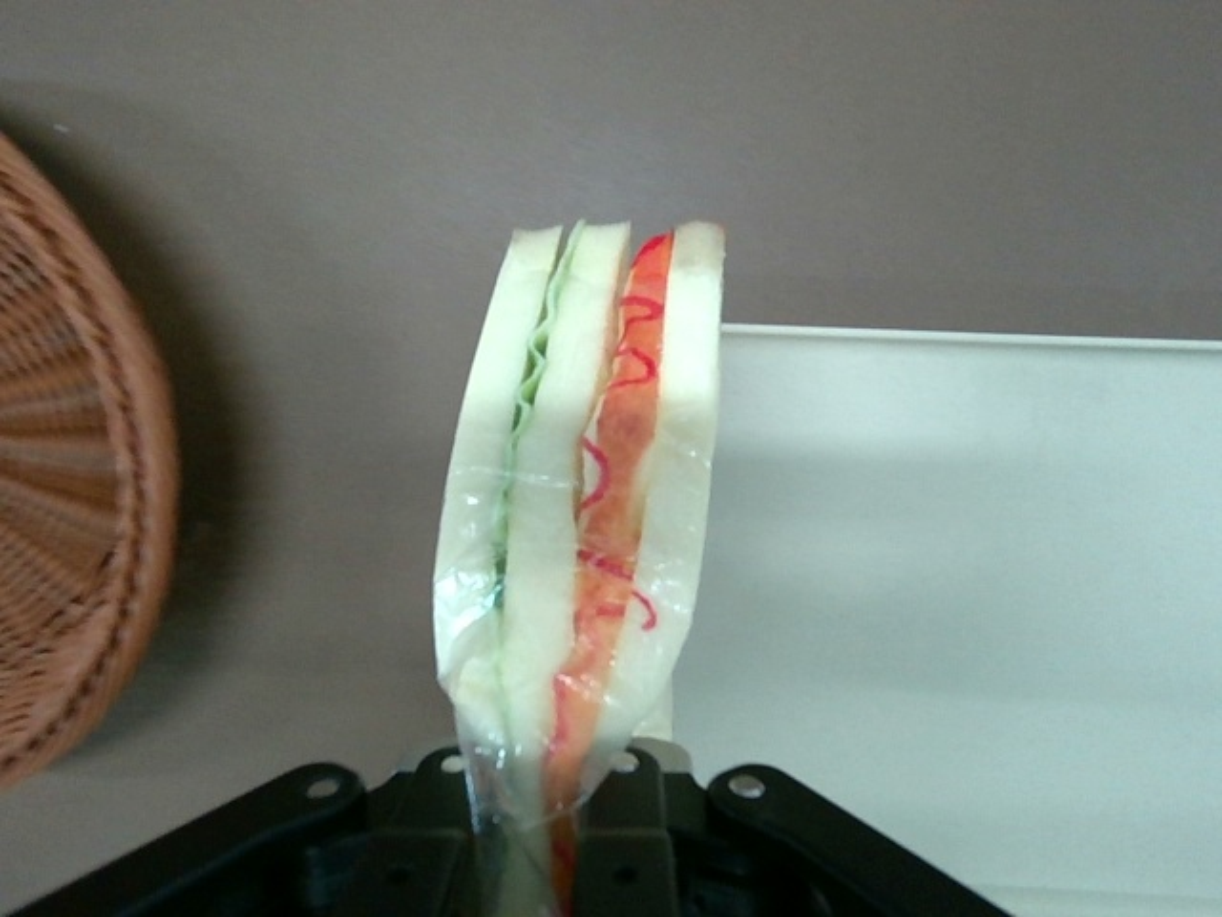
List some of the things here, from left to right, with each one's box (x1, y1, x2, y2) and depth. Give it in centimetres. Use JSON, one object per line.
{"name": "brown wicker basket", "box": [0, 134, 178, 787], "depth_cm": 29.6}
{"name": "white tray", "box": [674, 327, 1222, 917], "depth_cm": 30.7}

